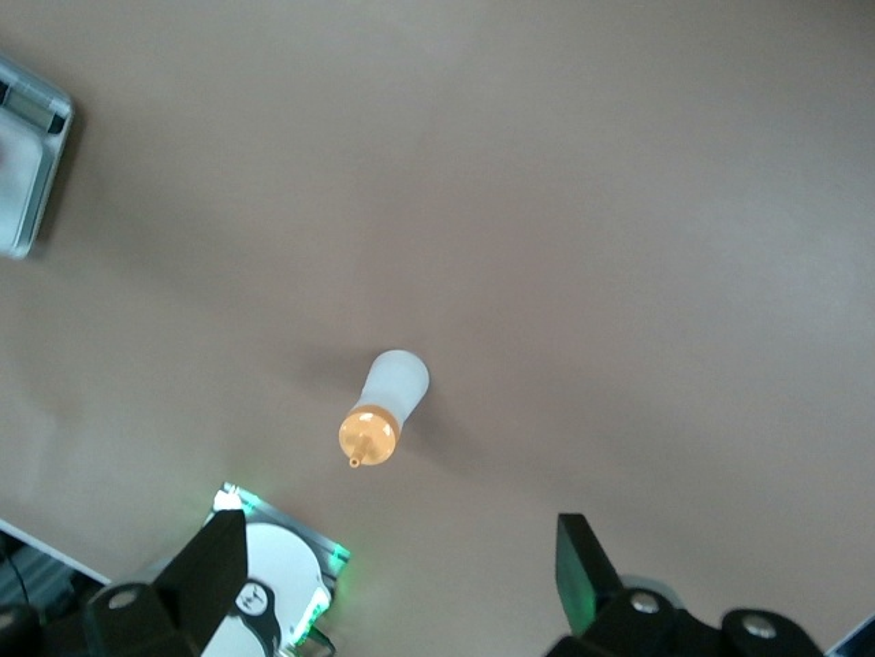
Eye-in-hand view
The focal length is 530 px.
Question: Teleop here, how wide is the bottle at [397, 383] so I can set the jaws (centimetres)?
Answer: about 4.9 cm

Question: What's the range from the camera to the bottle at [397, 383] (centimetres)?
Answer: about 55.7 cm

